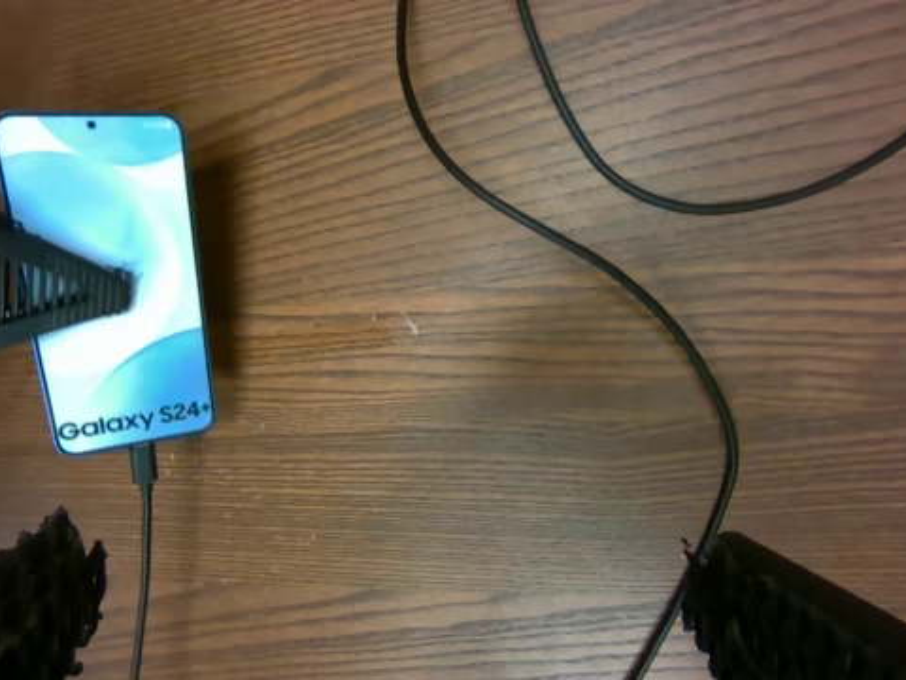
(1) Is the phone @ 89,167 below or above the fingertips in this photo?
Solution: Above
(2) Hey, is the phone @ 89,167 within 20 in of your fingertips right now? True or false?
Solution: True
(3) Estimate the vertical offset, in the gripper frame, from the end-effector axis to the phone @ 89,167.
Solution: Up 1.1 in
